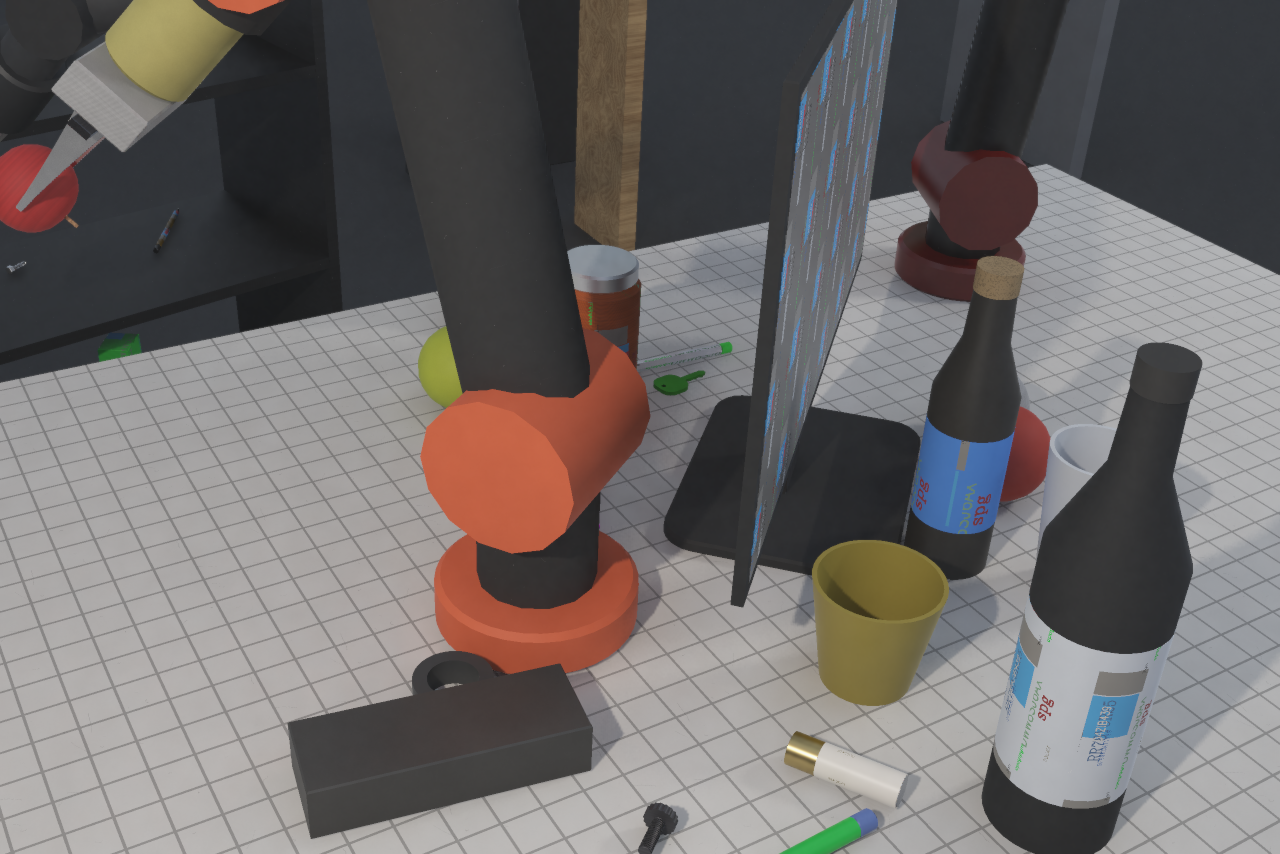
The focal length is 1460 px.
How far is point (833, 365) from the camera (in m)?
1.297
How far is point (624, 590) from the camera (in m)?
0.952
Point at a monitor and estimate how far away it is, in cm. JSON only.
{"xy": [797, 332], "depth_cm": 88.6}
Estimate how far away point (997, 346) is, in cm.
95.4
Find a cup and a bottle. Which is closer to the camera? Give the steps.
Cup: pixel (880, 592), depth ≈ 95.0 cm
Bottle: pixel (1097, 628), depth ≈ 73.6 cm
Comparison: 73.6 < 95.0
Closer: bottle
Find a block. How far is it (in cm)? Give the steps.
Position in the image: (438, 749)
Edges: (296, 781), (584, 711)
Size in the image = √((584 − 296)² + (781 − 711)²) = 296 px
Real size ≈ 16.6 cm
Distance from the camera = focal length × real size ÷ size in the image = 1460 × 16.6 ÷ 296 = 81.9 cm
